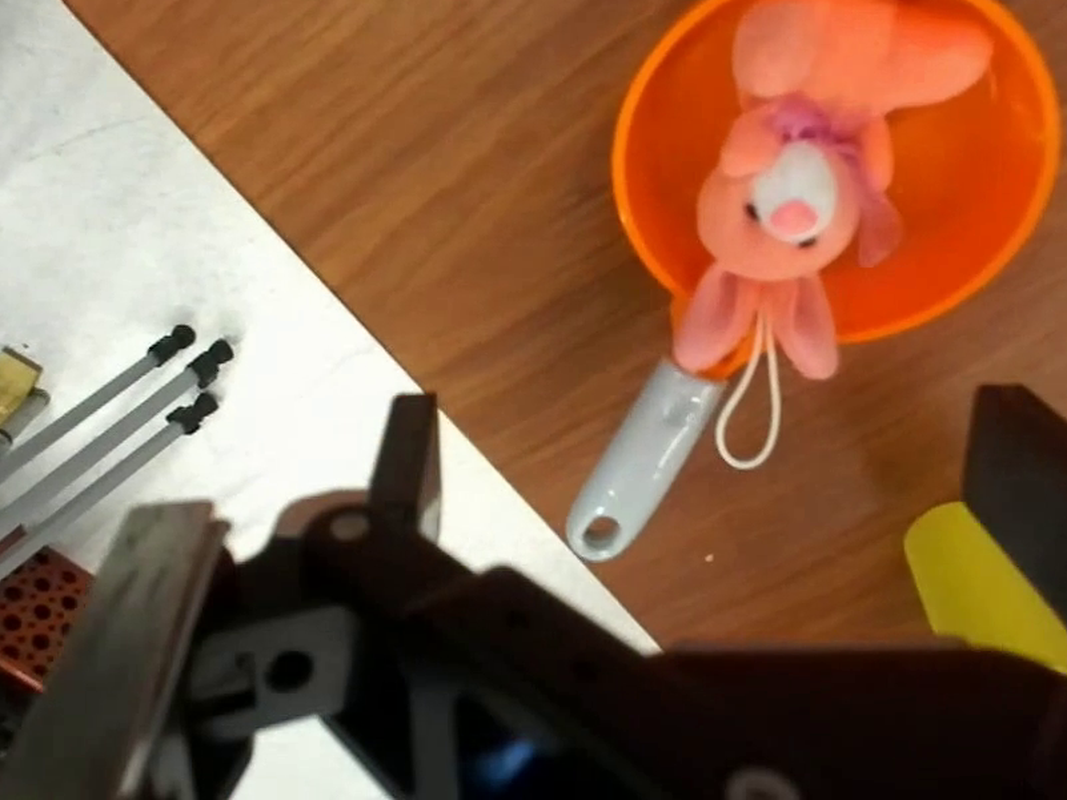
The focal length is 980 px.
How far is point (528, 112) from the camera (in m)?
0.248
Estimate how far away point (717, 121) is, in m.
0.232
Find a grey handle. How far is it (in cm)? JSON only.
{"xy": [666, 422], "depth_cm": 25.2}
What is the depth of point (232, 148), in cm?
26.2
